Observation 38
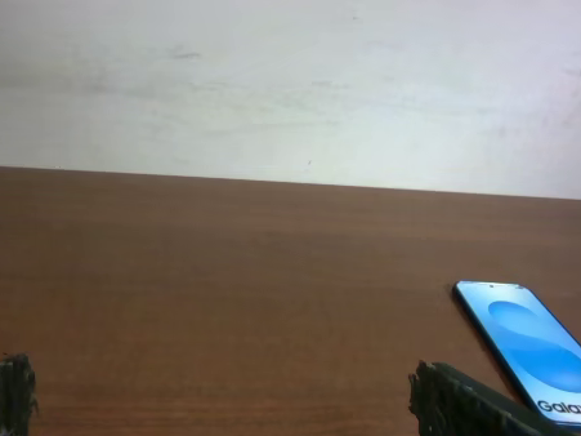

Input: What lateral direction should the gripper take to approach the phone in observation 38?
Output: right
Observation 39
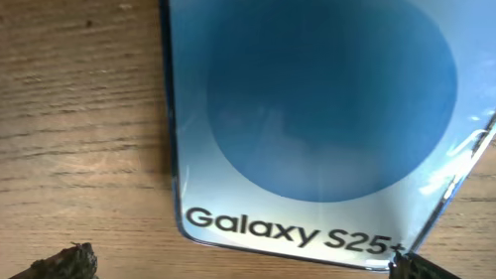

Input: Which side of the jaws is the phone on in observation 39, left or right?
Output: right
